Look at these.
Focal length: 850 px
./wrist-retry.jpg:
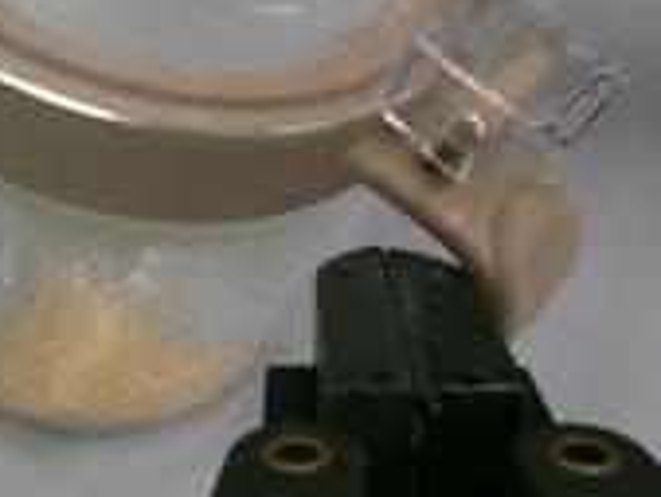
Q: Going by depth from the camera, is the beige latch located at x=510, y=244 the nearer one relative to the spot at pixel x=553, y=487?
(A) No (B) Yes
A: A
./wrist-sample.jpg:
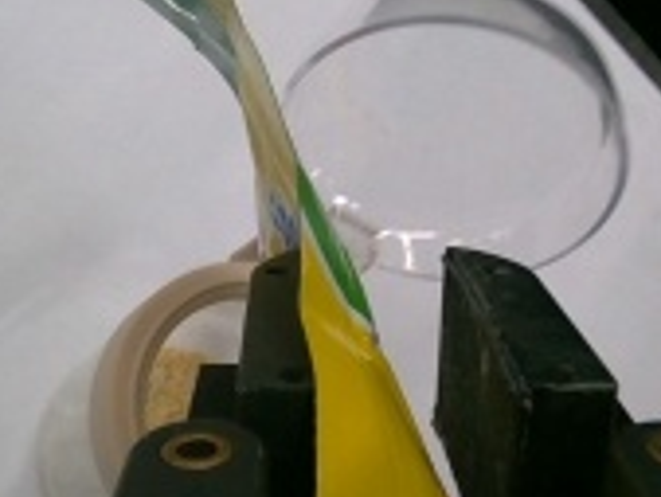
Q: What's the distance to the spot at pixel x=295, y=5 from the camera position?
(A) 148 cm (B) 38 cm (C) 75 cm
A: B
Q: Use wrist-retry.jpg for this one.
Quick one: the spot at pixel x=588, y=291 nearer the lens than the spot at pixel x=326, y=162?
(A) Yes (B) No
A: B
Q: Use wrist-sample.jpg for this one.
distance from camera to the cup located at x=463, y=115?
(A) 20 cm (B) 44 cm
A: A
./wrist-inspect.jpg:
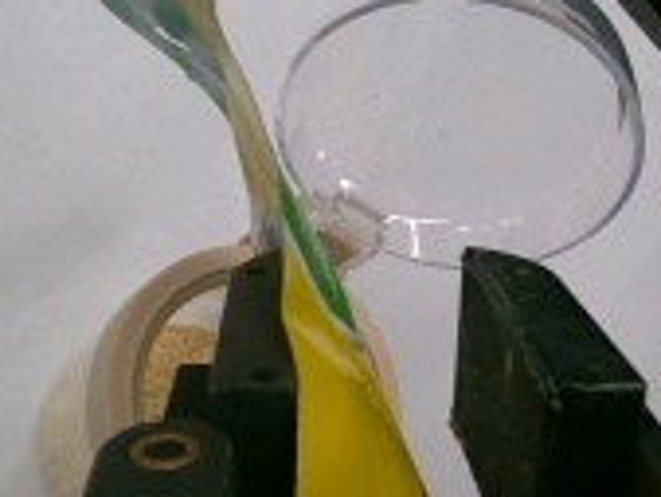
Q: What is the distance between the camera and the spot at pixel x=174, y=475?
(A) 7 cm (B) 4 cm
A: A
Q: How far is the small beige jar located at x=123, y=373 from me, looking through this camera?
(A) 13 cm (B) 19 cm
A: B
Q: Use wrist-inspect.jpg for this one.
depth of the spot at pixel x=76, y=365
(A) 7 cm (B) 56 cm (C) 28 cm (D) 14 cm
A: C
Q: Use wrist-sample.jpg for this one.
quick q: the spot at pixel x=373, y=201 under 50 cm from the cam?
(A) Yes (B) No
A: A
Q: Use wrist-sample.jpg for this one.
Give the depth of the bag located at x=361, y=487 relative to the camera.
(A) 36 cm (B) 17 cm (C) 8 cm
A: C
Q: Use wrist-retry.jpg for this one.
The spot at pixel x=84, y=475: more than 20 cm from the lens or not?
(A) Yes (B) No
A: B
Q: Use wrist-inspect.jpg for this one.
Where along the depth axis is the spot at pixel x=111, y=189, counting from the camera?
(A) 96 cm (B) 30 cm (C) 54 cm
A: B
